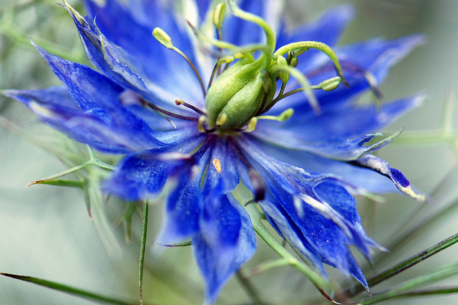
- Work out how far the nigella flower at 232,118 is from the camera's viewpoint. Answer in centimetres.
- 7.2 centimetres from the camera.
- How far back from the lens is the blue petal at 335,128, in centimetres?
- Estimated at 8.2 centimetres.
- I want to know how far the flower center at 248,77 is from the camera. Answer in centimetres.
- It's about 7.1 centimetres away.
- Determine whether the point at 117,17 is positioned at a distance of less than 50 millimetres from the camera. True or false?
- false
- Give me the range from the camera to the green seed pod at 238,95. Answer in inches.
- 2.8 inches or so.
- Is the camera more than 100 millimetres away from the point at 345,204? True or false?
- false
